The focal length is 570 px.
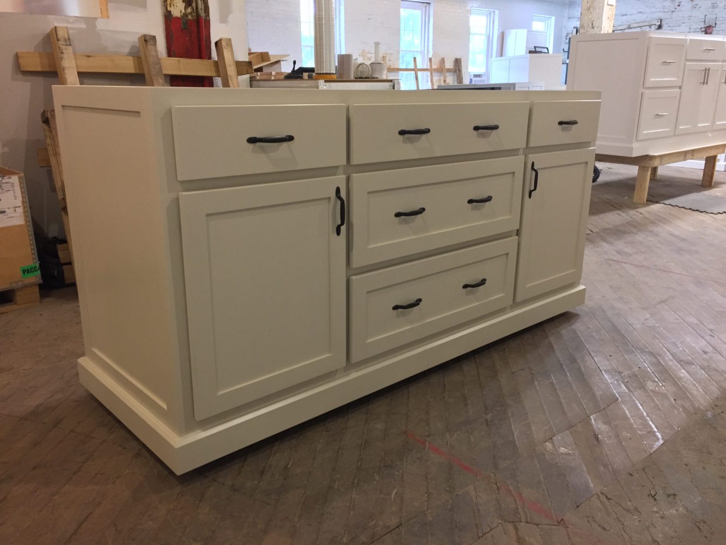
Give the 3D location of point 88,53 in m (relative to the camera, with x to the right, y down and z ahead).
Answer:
(-1.28, -1.03, 2.68)

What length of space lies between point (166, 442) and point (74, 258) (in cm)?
61

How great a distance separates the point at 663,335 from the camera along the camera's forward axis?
210 centimetres

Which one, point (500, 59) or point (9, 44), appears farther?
point (500, 59)

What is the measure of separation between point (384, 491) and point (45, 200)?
2299 mm

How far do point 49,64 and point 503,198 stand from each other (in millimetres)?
2140

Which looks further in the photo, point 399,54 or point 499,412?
point 399,54

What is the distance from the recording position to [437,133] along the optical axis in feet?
5.12

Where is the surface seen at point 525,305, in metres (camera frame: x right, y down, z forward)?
(0.59, 0.12, 2.07)

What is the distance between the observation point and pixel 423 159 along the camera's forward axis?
5.13 ft

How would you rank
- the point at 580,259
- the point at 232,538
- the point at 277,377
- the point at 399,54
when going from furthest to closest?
1. the point at 399,54
2. the point at 580,259
3. the point at 277,377
4. the point at 232,538

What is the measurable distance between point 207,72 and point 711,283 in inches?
105

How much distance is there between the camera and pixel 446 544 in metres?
1.11

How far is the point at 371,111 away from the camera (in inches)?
54.6

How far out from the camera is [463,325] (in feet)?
6.10

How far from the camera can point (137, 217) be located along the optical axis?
1.21 metres

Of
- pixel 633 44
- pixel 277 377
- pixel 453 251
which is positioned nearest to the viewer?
pixel 277 377

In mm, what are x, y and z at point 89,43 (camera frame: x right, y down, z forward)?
(-1280, -1071, 2676)

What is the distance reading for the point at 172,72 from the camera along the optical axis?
2.85 meters

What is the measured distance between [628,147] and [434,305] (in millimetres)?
3101

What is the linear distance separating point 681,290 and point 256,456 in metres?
2.10

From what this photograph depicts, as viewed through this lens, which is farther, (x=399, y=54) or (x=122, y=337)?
(x=399, y=54)

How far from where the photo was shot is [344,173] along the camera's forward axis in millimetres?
1392
